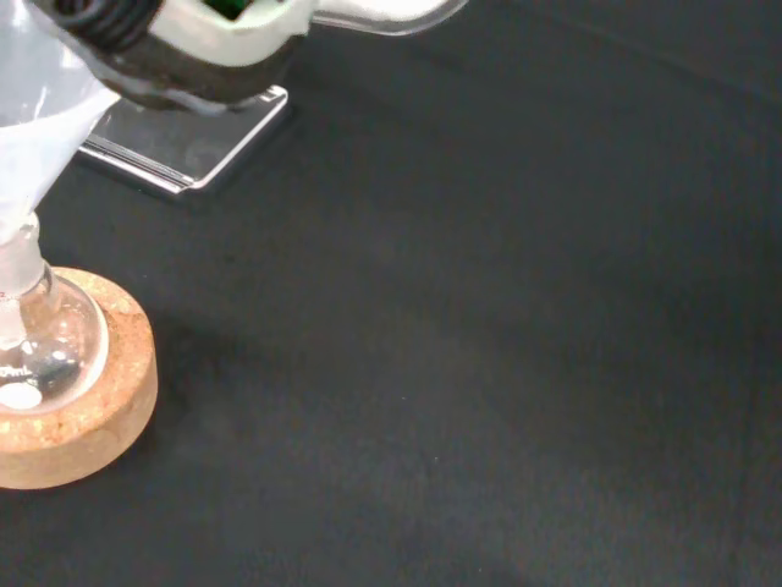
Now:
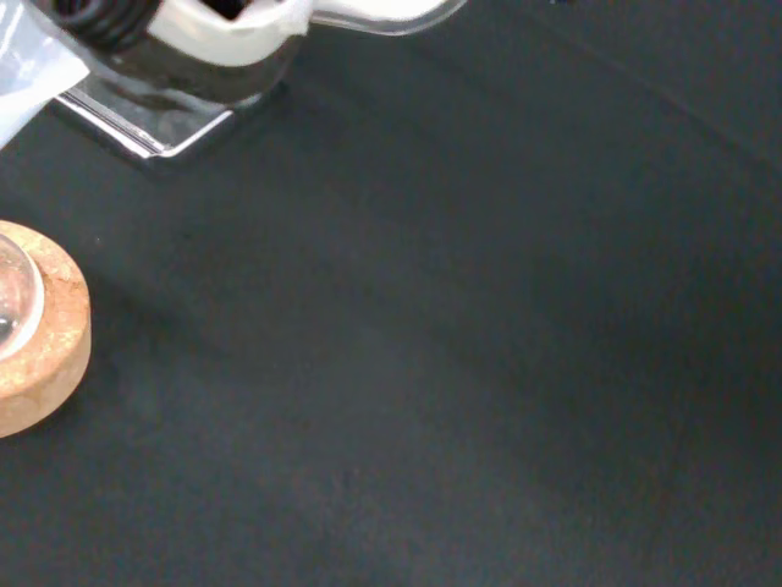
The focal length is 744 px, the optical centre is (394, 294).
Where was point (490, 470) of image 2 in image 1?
[567, 441]
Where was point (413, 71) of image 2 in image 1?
[417, 73]
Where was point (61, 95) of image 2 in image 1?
[87, 146]
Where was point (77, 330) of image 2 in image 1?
[145, 359]
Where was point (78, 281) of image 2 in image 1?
[138, 313]
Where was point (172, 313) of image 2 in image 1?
[229, 334]
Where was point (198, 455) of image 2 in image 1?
[278, 466]
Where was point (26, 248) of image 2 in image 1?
[83, 288]
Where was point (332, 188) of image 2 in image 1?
[360, 194]
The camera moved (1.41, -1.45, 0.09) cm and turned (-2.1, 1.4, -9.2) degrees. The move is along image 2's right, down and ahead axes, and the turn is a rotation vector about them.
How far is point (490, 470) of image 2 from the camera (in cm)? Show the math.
In image 1: (567, 441)
Lens distortion: small
Corrected for the turn = (567, 441) rotated by (2.1, -1.4, 9.2) degrees = (524, 436)
Shift in x = 524 − 490 = 34 px
Pixels from centre = 524 − 394 = 130 px
Depth = (focal length × move right − pixels from centre × move ahead) / shift = (744 × 1.41 − 130 × 0.09) / 34 = (1049.04 − 11.7) / 34 = 1037.34 / 34 = 30.5 cm
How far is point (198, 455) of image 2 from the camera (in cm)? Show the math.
In image 1: (278, 466)
Lens distortion: small
Corrected for the turn = (278, 466) rotated by (2.1, -1.4, 9.2) degrees = (236, 416)
Shift in y = 416 − 455 = -39 px
Pixels from centre = 416 − 294 = 122 px
Depth = (focal length × move down − pixels from centre × move ahead) / shift = (744 × (-1.45) − 122 × 0.09) / (-39) = (-1078.8 − 10.98) / (-39) = -1089.78 / (-39) = 27.9 cm
